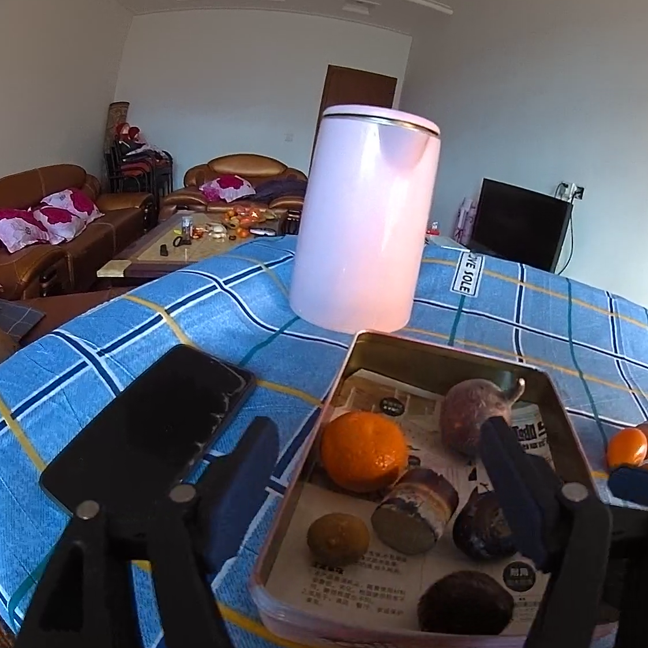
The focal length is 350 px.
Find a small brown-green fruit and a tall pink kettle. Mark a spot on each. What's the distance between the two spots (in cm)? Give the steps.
Small brown-green fruit: at (339, 538), depth ≈ 13.2 cm
Tall pink kettle: at (366, 219), depth ≈ 30.2 cm
Offset across the image ≈ 18.7 cm
Depth offset = 30.2 − 13.2 = 17.0 cm
Straight-line distance = √(offset across the image² + depth offset²) = √(18.7² + 17.0²) = 25.3 cm
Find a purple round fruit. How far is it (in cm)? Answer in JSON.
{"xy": [474, 415], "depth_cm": 20.0}
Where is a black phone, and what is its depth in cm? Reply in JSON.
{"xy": [157, 427], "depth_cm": 17.4}
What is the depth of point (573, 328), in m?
0.428
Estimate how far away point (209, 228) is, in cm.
173.1
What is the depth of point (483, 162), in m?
2.323
